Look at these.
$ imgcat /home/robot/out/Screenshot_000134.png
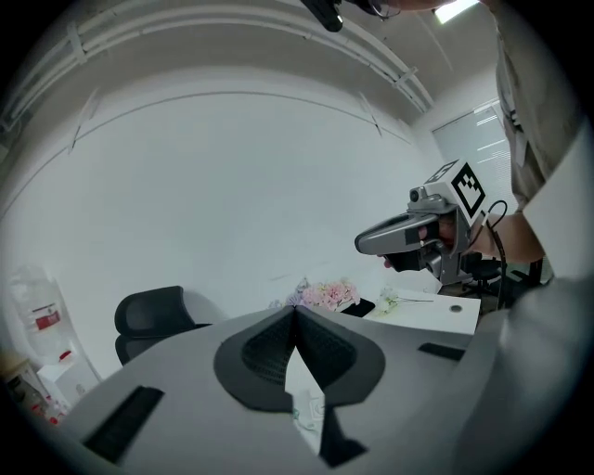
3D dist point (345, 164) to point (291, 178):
40.4 cm
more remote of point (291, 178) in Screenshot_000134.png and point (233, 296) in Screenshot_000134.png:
point (291, 178) in Screenshot_000134.png
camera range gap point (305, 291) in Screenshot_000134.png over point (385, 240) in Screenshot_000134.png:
25.4 cm
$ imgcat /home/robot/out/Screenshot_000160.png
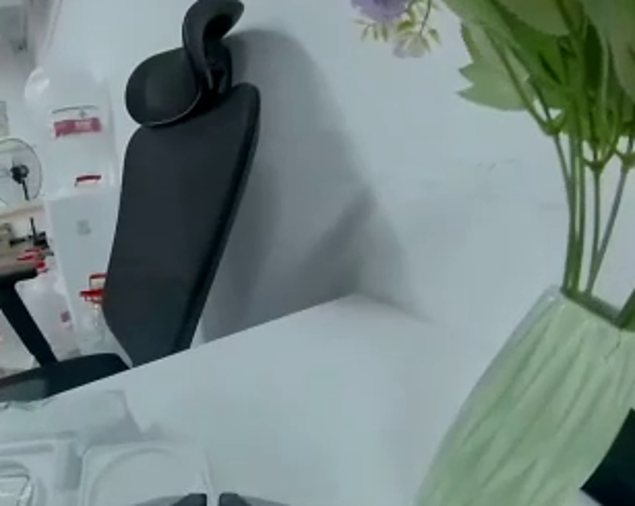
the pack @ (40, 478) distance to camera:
7.1 cm
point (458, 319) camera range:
33.9 cm
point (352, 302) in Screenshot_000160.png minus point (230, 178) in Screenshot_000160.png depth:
6.7 cm
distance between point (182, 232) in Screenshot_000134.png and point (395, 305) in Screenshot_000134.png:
103.0 cm
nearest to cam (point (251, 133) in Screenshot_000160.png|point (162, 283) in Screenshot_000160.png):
point (251, 133) in Screenshot_000160.png
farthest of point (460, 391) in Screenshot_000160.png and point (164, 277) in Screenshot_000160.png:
point (164, 277) in Screenshot_000160.png
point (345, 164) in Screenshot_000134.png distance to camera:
80.3 cm
